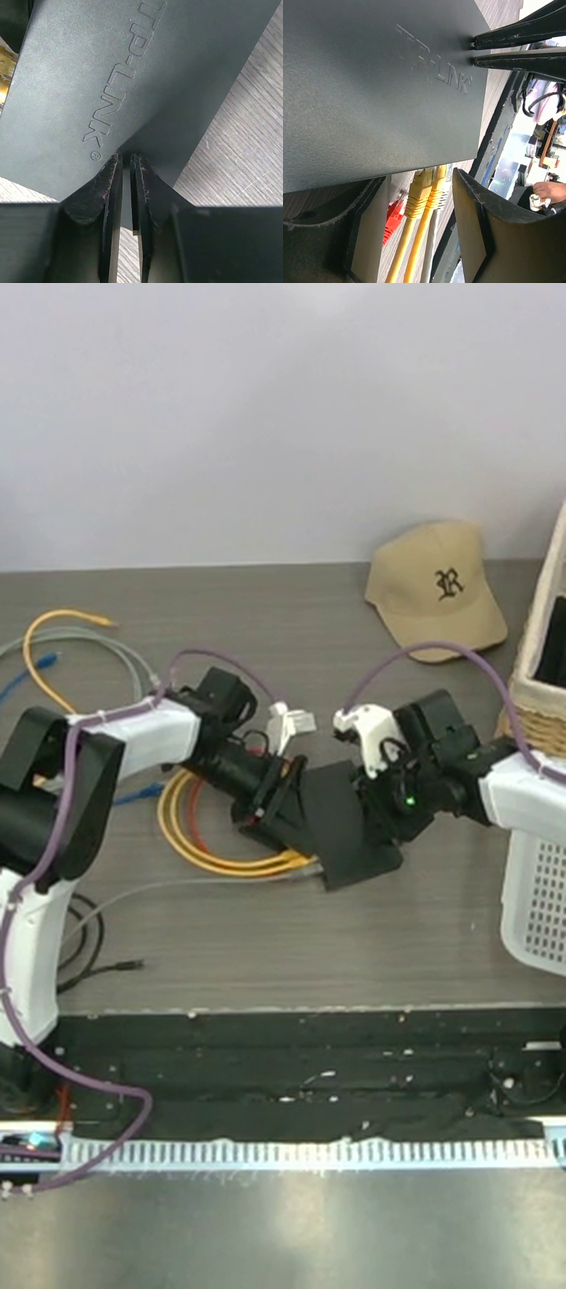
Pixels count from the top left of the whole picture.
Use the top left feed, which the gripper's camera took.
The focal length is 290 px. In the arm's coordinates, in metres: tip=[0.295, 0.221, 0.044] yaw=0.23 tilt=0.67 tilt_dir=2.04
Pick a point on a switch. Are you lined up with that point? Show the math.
Switch: at (146, 49)
Going straight down, the gripper lands at: (127, 163)
Offset right in the image ≈ 0.009 m
Offset up in the image ≈ 0.057 m
Image right, in the arm's axes = (cos(yaw), sin(yaw)) = (cos(0.23), sin(0.23)) = (0.974, 0.228)
Image up, in the arm's axes = (-sin(yaw), cos(yaw)) = (-0.228, 0.974)
Move = offset right * image right + offset up * image up = 0.009 * (0.974, 0.228) + 0.057 * (-0.228, 0.974) = (-0.004, 0.058) m
Goal = tip + move = (0.295, 0.221) + (-0.004, 0.058) = (0.291, 0.279) m
Length of the move = sqrt((-0.004)^2 + 0.058^2) = 0.058 m
Lined up (within 0.02 m)? 0.058 >= 0.02, so no
